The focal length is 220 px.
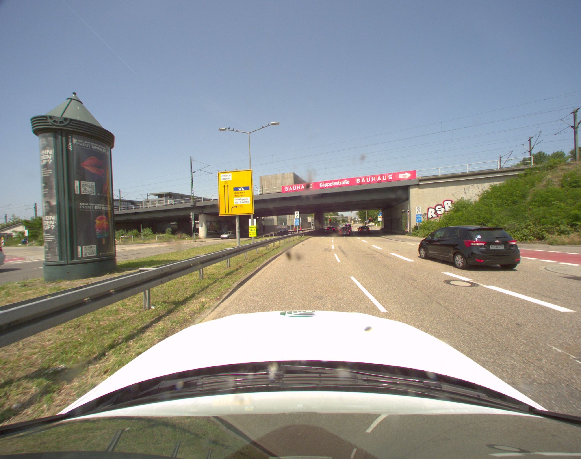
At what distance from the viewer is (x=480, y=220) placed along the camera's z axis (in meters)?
18.0

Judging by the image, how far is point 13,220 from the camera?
239ft

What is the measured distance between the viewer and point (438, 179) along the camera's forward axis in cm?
2469

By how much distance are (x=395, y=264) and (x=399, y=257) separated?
1.92 m

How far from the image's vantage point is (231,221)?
50.9 meters

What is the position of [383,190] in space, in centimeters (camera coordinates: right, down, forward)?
(1196, -503, 2921)

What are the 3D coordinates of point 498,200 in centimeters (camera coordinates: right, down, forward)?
(1722, -229, 1836)

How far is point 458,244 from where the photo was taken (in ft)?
26.4

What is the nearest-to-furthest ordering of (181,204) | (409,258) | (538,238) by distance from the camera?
(409,258) → (538,238) → (181,204)

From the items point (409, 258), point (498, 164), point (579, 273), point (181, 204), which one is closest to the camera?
point (579, 273)

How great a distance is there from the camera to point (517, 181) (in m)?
19.4

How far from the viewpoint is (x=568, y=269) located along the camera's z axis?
7.33 metres

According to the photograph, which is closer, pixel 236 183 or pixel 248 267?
pixel 248 267

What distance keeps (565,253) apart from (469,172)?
17105 mm

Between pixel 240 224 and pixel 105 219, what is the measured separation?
4894cm

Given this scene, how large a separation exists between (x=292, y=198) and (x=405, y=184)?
1614 centimetres

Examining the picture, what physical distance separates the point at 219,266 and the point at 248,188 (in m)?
7.86

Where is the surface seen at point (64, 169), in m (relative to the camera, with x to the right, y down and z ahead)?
(-6.26, -1.56, 5.92)

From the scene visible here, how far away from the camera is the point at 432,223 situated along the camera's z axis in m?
23.5

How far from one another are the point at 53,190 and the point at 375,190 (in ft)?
97.8

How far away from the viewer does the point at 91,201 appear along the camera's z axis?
625 cm

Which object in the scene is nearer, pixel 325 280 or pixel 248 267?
pixel 325 280
